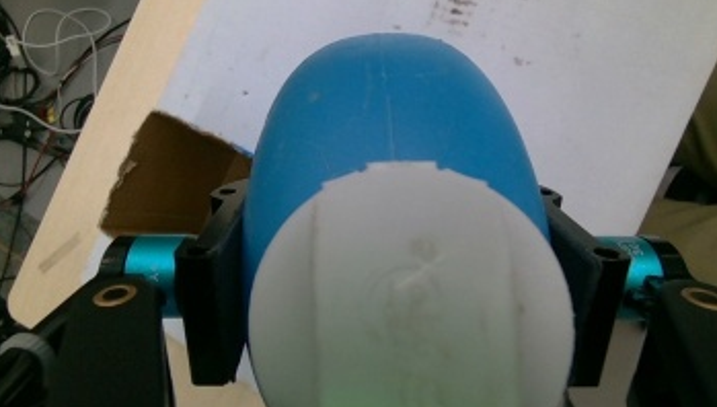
What depth does the camera see the spot at pixel (196, 99) at, in centimetres? Round it. Digits only.
49
Which is farther out, the spot at pixel (103, 321) or the spot at pixel (453, 15)?
spot at pixel (453, 15)
depth from camera for the spot at pixel (276, 64)
(Unit: centimetres) Round it. Digits only.
48
Given the spot at pixel (177, 245) and the spot at pixel (79, 159), return the one farther from the camera.
spot at pixel (79, 159)
